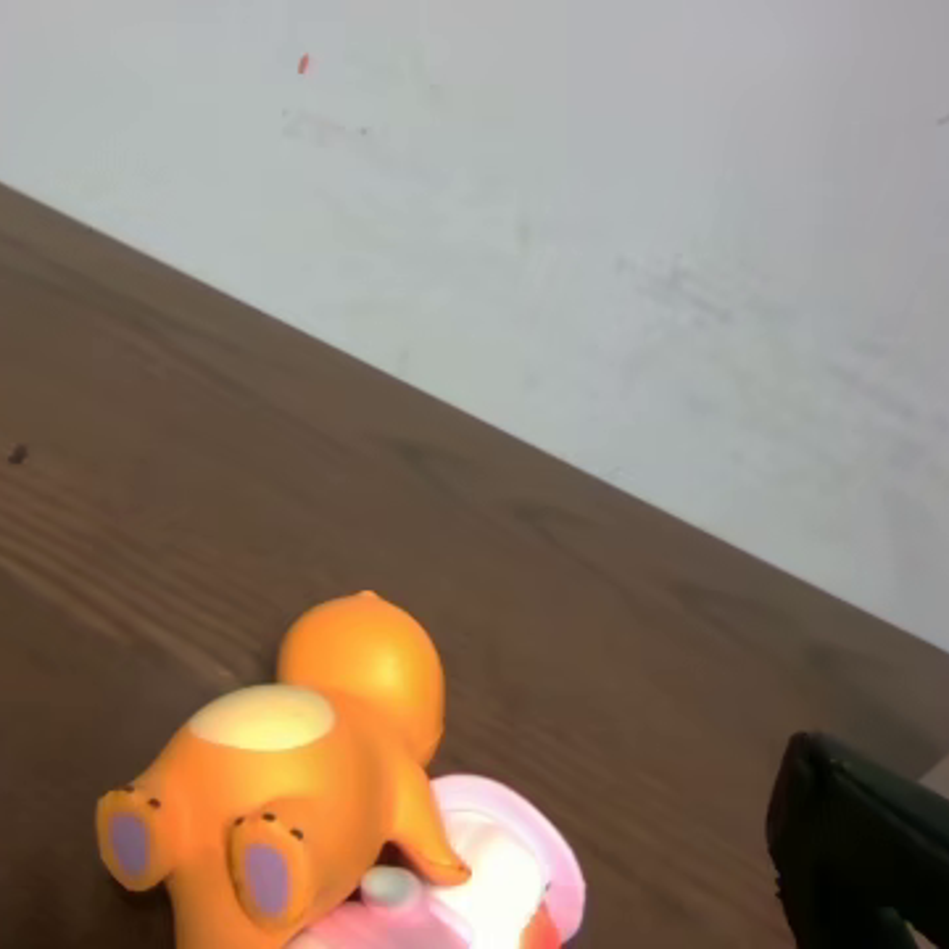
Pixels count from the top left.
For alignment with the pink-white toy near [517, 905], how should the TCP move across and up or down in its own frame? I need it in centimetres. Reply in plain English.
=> To center the pink-white toy near [517, 905] on the tool axis, the gripper moves 4.6 centimetres to the right and 13.8 centimetres down.
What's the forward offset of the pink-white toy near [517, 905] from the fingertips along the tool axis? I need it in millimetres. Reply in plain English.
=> The gripper's remaining advance to be level with the pink-white toy near [517, 905] is 89 millimetres.
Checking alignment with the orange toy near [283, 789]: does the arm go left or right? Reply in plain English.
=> Relative to my fingers, the orange toy near [283, 789] is on my left.
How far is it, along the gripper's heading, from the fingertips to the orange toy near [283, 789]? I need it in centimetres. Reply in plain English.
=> Only counting the approach direction, the orange toy near [283, 789] is forward of the fingertip plane by 8.6 centimetres.
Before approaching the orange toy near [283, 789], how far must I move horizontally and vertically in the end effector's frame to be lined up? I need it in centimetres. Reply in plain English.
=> In the end effector's frame, pointing the fingers straight at the orange toy near [283, 789] calls for a shift of 1.7 centimetres to the left and 9.1 centimetres down.
